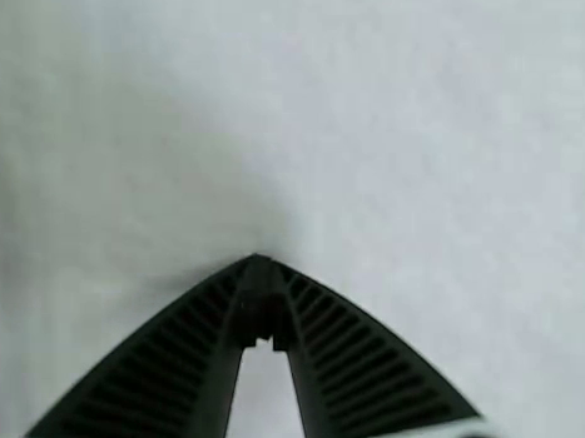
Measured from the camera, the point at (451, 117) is 112 mm away.
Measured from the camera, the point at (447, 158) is 115 mm away.
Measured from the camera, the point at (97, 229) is 123 mm away.
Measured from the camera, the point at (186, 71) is 112 mm away.
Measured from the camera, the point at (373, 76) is 109 mm away.
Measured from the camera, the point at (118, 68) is 111 mm away.
